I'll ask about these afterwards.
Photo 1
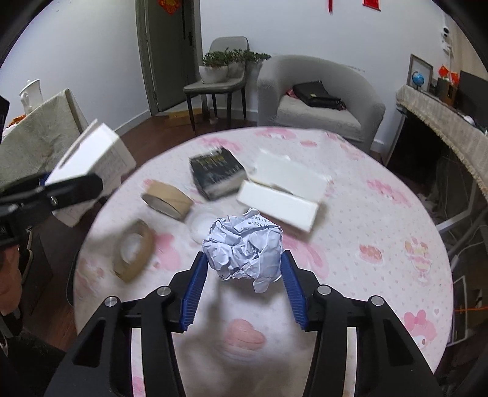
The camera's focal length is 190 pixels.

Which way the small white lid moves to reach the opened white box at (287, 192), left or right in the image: right.
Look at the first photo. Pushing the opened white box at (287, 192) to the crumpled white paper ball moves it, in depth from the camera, closer
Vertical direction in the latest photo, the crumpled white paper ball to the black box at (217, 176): up.
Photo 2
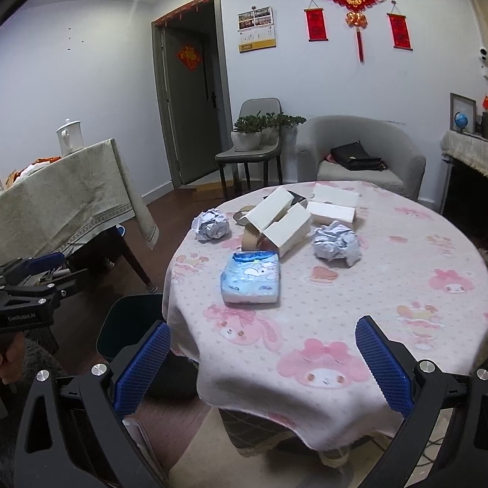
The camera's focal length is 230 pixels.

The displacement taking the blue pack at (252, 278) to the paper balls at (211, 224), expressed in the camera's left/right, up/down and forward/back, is 6.2 cm to the left, 6.6 cm up and 8.6 cm forward.
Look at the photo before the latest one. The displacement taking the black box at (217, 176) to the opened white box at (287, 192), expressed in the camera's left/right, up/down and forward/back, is 7.0 cm to the right, 2.1 cm down and 3.6 cm back.
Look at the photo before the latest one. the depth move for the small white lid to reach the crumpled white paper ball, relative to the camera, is closer
